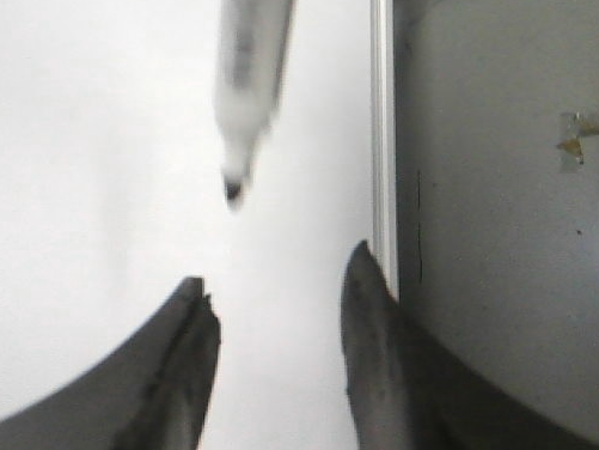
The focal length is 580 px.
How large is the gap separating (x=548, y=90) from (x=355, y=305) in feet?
3.33

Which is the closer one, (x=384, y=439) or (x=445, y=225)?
(x=384, y=439)

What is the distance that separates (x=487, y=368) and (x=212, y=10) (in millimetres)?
855

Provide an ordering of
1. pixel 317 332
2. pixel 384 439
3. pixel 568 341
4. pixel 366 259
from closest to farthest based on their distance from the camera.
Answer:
pixel 384 439 → pixel 366 259 → pixel 317 332 → pixel 568 341

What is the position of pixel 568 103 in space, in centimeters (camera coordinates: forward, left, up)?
(98.7, -44.7, 20.3)

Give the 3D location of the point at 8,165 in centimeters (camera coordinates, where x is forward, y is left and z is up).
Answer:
(27.4, 13.8, 2.8)

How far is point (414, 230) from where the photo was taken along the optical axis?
1097 millimetres

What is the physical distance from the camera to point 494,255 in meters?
1.02

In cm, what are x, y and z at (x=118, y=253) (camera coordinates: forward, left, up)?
(29.7, 9.2, -1.4)

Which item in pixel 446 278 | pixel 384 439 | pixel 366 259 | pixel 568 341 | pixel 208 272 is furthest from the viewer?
pixel 446 278

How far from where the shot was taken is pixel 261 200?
33.8 cm

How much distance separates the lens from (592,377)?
93.9cm

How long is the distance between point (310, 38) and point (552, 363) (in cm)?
79.7

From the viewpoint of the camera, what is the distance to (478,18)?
42.14 inches

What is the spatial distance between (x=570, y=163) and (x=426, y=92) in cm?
28.5

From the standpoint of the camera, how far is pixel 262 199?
1.110 feet

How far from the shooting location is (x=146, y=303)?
30.3cm

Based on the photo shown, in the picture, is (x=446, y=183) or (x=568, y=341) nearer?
(x=568, y=341)

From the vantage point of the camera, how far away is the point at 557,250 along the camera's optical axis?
97.8 centimetres

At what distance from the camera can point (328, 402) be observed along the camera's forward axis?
1.163ft

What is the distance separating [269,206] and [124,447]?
28.0 cm

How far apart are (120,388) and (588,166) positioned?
102.1cm
